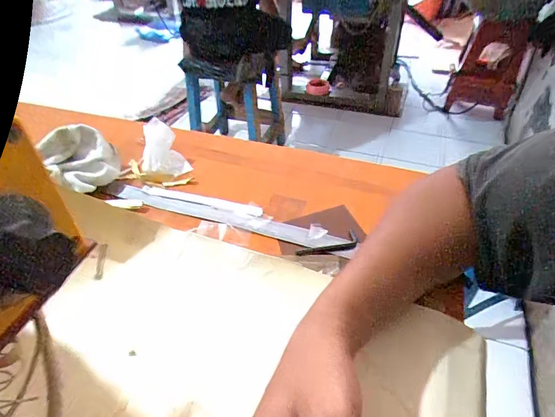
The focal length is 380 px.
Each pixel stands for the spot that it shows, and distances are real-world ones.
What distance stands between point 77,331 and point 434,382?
1.057ft

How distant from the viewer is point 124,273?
1.299 ft

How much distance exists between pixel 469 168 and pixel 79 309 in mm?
403

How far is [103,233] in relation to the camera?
405 millimetres

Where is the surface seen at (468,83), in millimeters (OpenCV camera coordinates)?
(1144, -751, 2265)

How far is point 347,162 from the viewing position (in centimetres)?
54.0

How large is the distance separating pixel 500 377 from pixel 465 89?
1.735 m

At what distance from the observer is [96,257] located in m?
0.402

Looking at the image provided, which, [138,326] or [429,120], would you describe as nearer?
[138,326]

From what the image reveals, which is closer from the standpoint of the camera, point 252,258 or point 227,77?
point 252,258

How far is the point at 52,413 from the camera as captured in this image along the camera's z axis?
230 mm

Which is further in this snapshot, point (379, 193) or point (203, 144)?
point (203, 144)

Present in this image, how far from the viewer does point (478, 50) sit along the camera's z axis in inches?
84.78

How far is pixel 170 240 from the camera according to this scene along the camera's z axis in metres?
0.414

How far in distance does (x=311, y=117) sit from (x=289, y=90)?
0.857 feet

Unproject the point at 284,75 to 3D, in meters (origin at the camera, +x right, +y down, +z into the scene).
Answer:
(0.043, -0.825, 2.354)

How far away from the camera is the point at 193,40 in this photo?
1601mm

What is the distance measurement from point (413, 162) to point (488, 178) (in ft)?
6.616

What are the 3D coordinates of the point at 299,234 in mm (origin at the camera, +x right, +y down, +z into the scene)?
(26, 30, 445)

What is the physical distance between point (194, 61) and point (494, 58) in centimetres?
166.7

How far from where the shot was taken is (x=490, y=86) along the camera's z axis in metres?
2.328

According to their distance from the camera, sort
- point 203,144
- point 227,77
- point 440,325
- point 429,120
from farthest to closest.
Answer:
1. point 429,120
2. point 227,77
3. point 203,144
4. point 440,325

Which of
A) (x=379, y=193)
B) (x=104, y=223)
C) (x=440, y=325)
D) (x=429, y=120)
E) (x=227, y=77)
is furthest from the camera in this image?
(x=429, y=120)
